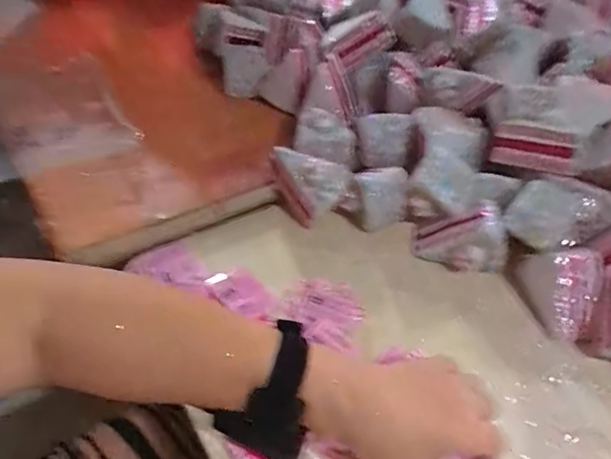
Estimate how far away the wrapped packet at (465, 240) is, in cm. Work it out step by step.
Opposite edges: (412, 235), (508, 235)
Actual span ≈ 10.3 cm
Apparent span = 508 - 412 = 96 px
Focal length ≈ 480 px
Distance = focal length · actual span / apparent span = 480 · 10.3 / 96 = 51.5 cm
